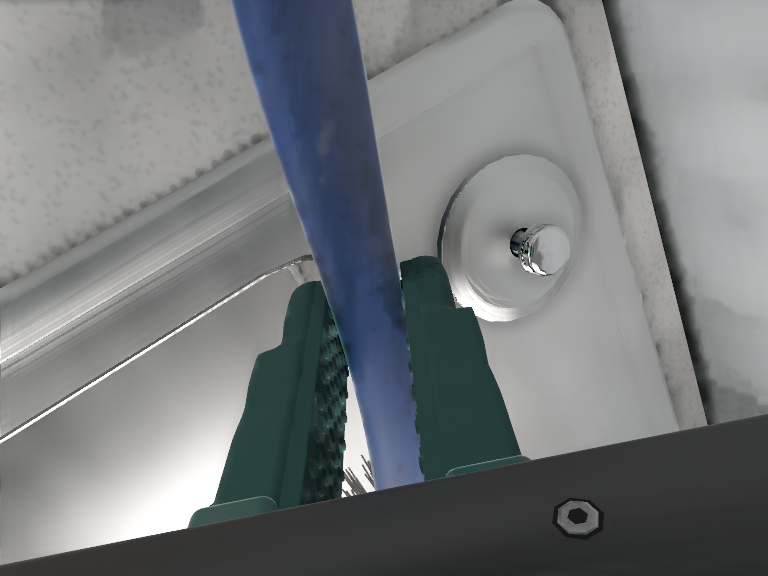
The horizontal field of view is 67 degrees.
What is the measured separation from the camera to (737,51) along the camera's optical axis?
203 mm

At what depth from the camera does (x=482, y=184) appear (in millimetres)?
216

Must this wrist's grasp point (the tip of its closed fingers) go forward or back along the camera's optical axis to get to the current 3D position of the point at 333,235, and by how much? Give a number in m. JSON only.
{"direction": "back", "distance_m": 0.025}

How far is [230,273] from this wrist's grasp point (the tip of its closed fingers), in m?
0.062

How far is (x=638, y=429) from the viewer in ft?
0.988

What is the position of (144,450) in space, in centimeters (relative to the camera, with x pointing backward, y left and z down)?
(-37.2, 15.3, 10.4)

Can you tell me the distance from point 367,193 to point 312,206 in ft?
0.041

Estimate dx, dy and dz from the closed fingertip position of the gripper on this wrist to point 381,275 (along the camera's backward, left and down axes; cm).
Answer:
(2.0, -0.2, -0.7)

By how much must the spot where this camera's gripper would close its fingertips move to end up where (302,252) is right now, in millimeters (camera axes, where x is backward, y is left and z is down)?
(-47, 25, -16)

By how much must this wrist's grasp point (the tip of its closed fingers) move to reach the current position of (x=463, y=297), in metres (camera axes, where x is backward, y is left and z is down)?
(-0.074, -0.034, 0.000)

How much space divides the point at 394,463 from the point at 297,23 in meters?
0.103

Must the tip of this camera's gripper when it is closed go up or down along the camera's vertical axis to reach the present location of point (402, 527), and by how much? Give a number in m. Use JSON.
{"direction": "down", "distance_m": 0.021}

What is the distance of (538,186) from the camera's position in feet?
0.739

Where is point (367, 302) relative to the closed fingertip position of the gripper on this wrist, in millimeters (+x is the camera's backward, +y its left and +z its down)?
(20, 1, 0)

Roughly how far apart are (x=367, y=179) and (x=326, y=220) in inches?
0.51

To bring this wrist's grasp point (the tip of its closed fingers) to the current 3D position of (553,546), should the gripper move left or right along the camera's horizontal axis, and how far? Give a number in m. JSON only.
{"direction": "right", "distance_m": 0.019}

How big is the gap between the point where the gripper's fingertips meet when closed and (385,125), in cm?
7.6

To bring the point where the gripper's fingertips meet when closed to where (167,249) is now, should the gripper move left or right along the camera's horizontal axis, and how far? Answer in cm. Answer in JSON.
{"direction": "left", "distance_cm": 6.4}

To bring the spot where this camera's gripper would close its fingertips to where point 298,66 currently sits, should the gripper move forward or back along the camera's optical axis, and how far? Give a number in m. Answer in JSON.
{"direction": "back", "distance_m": 0.035}

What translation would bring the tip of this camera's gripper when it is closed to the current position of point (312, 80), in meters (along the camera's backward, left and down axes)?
(0.033, 0.012, -0.046)
